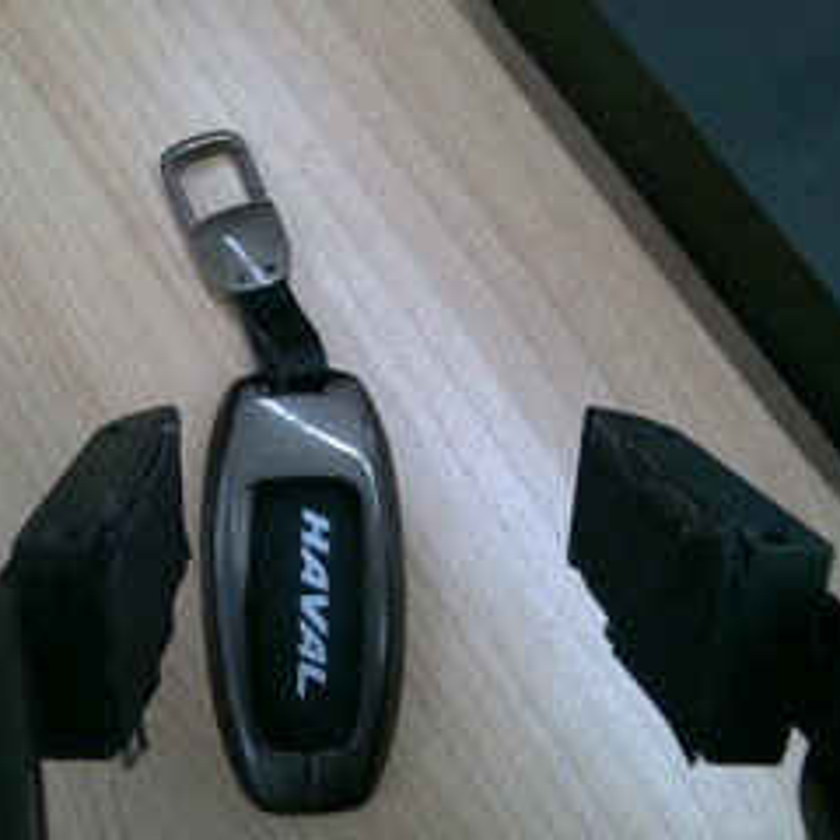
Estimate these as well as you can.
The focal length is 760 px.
Determine whether the grey metal clasp is wider than 5.1 cm. (Y/N)
Answer: N.
Could you work out the distance between the glossy HAVAL car key fob near 302,523 and the grey metal clasp near 239,239 (cm)?
Answer: 6.6
